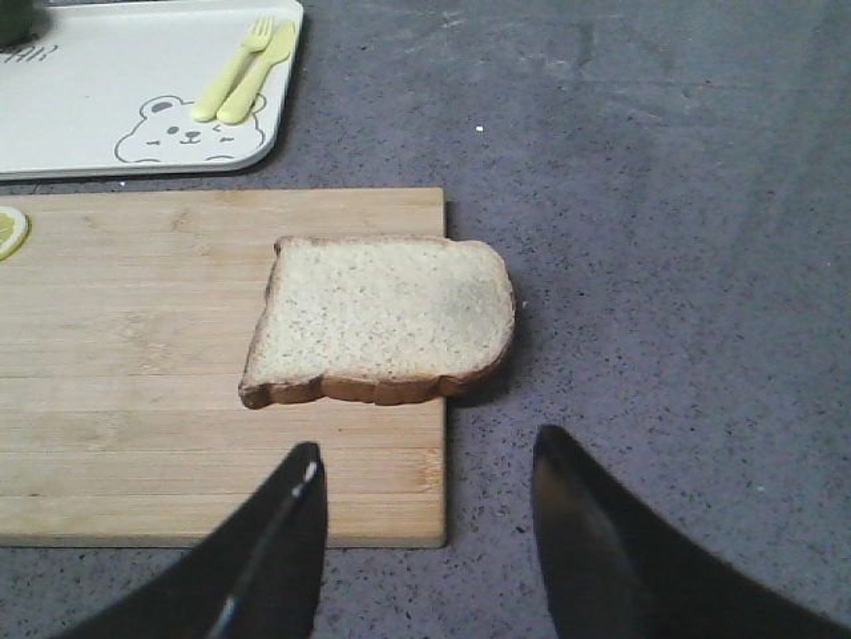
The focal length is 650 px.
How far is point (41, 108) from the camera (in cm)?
55.1
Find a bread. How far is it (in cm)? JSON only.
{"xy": [386, 320], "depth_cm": 35.0}
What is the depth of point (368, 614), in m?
0.283
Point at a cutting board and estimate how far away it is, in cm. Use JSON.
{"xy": [130, 292], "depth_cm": 39.1}
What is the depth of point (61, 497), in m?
0.308
